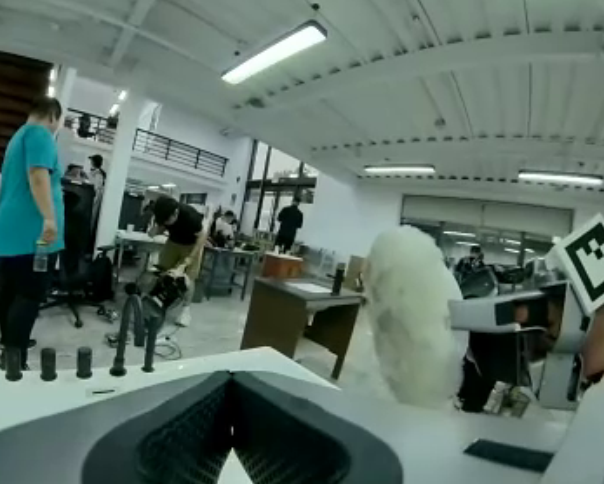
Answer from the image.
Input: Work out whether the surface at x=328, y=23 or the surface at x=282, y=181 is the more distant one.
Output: surface at x=282, y=181
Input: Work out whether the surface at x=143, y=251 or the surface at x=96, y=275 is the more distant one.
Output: surface at x=143, y=251
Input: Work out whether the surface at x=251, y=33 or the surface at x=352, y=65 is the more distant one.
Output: surface at x=352, y=65
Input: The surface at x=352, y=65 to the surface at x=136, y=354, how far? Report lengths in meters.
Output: 3.15
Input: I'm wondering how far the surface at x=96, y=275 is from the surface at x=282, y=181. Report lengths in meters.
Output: 3.98
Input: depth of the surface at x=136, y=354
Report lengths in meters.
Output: 1.53
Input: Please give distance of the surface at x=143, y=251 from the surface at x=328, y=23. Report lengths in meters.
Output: 3.03
